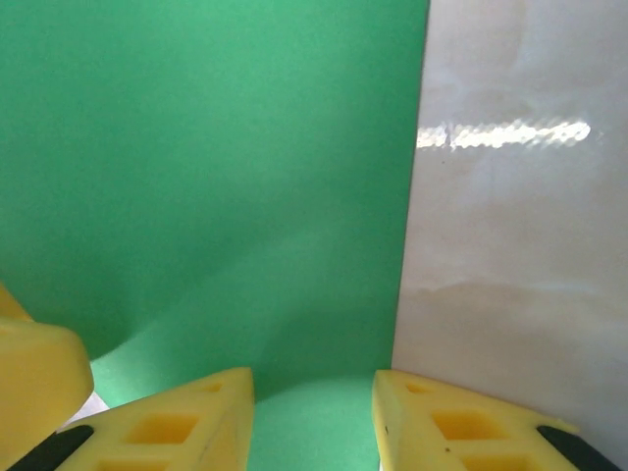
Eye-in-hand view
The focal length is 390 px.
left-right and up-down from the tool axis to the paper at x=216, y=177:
left: 2.2 cm, up: 4.8 cm
